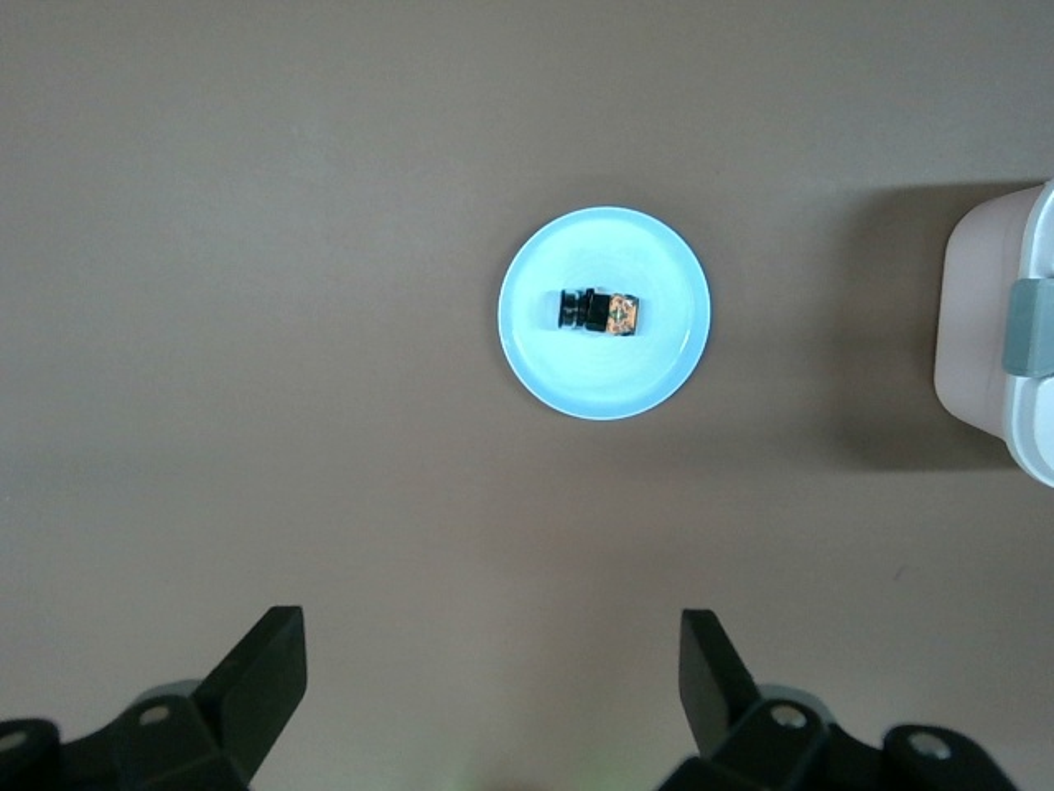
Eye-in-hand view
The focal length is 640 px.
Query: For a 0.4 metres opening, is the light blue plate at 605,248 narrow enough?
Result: yes
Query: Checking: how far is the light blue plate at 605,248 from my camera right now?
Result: 56.0 centimetres
